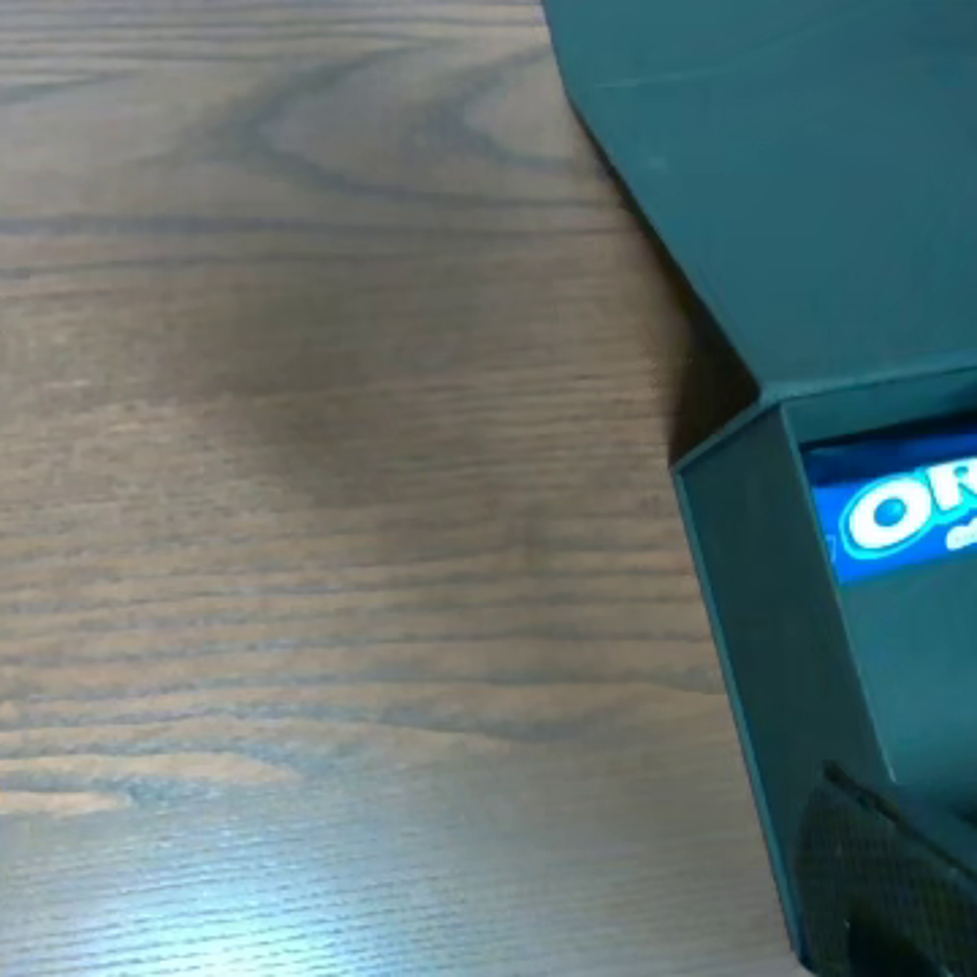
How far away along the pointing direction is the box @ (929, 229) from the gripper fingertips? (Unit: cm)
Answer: I'd say 25.1 cm.
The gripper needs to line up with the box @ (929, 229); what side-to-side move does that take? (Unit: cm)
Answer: 19.5 cm right.
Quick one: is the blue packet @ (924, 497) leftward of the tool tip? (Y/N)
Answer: N
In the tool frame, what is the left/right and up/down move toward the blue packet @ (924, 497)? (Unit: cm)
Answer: You'd move 18.2 cm right and 6.0 cm down.
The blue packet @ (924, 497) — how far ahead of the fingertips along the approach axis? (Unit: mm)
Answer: The blue packet @ (924, 497) is 193 mm ahead.
